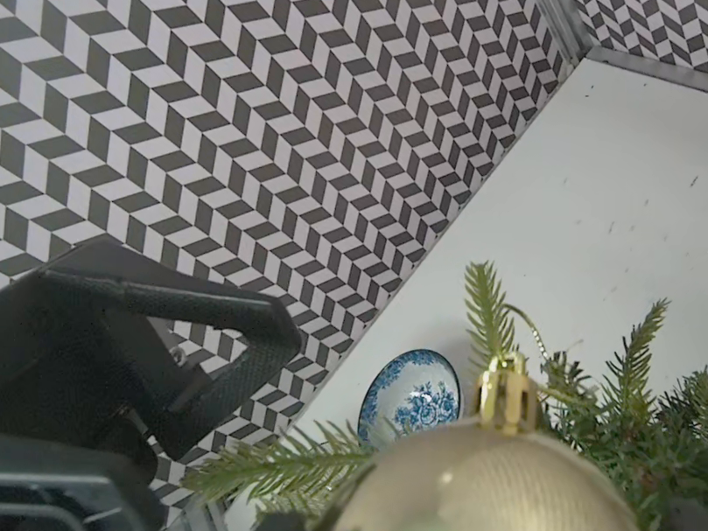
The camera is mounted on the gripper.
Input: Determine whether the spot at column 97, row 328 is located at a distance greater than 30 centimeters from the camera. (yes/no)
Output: No.
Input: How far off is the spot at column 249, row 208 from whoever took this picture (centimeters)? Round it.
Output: The spot at column 249, row 208 sits about 67 centimeters away.
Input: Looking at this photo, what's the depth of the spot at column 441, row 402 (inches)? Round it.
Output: Roughly 24 inches from the viewpoint.
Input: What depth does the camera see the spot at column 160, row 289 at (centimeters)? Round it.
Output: It's 16 centimeters away.
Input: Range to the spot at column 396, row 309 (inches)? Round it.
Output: About 28 inches from the camera.
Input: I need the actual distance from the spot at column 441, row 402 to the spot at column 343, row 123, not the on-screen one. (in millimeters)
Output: That's roughly 309 millimeters.
